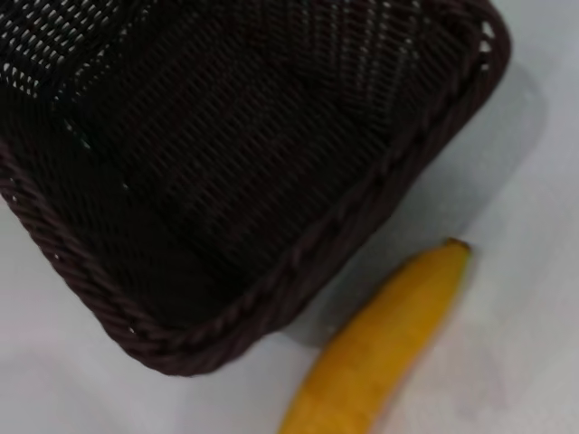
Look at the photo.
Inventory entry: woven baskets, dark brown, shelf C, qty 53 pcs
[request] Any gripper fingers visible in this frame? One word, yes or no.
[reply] No
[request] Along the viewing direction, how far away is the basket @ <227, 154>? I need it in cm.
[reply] 33.8 cm
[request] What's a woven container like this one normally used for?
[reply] It's used for holding or storing items such as fruit or small household goods.
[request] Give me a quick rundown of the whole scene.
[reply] A dark brown woven basket sits on a pale surface, and it looks empty. A yellow-orange banana lies on the surface next to it. The image is a bit blurry, and both objects are cut off by the frame.
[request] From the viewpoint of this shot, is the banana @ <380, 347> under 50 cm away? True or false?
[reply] true
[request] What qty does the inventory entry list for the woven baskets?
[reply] 53 pcs
